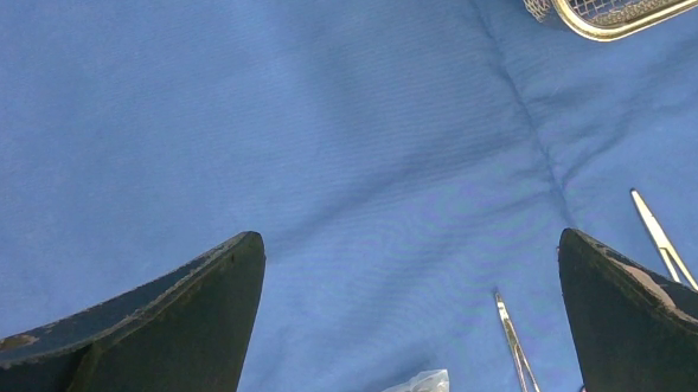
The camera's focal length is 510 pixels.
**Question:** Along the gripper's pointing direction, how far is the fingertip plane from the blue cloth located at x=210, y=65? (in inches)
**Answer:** approx. 6 in

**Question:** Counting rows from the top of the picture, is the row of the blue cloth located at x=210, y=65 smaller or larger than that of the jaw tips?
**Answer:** smaller

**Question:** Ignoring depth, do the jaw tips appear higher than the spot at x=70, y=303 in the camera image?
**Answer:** yes

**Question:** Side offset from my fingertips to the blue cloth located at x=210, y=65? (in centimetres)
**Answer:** 11 cm to the left

